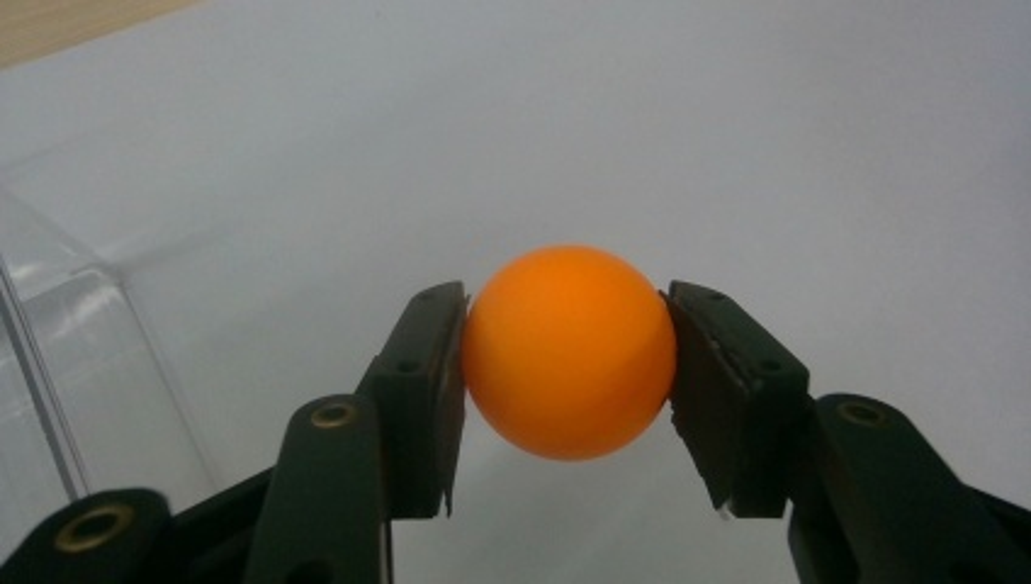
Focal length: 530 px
Tell me the width of the orange ball in the real world. No need to be exact.

4cm

